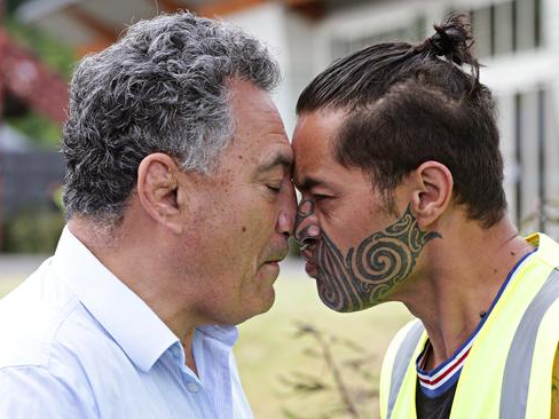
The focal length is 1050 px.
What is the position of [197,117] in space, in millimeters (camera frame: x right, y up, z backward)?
(-200, 225, -2558)

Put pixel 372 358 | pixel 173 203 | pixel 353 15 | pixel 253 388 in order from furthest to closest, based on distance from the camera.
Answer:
pixel 353 15 → pixel 253 388 → pixel 372 358 → pixel 173 203

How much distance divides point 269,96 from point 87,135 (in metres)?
0.52

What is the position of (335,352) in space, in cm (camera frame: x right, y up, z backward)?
(35, -89, -655)

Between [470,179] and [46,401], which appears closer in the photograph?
[46,401]

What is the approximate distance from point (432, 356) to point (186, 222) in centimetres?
83

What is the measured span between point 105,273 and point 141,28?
0.62 metres

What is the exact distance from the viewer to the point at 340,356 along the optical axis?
663 cm

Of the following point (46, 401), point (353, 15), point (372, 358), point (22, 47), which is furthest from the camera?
point (22, 47)

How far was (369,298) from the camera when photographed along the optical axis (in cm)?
291

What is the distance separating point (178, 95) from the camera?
2.52m

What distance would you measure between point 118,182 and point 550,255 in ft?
3.56

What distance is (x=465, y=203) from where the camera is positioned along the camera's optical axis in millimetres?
2742

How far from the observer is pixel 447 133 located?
269 cm

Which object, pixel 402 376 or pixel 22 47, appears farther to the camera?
pixel 22 47

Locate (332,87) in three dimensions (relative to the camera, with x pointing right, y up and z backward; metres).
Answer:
(0.14, 0.33, -2.79)

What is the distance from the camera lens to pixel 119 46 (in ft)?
8.51

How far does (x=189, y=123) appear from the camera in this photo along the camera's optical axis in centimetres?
255

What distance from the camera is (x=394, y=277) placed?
2.84 meters

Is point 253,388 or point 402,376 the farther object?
point 253,388

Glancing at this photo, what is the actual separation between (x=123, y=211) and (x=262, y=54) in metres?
0.57

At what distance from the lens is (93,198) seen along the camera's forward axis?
2.57 meters

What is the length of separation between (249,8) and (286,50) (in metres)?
1.35
